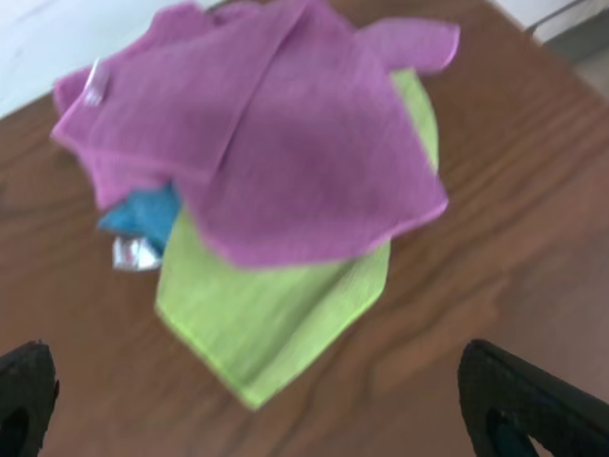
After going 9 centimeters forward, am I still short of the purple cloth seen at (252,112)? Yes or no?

yes

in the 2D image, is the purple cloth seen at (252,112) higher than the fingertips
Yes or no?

yes

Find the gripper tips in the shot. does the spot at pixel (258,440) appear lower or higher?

lower

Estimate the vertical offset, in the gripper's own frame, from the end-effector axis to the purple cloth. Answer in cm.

up 2.5

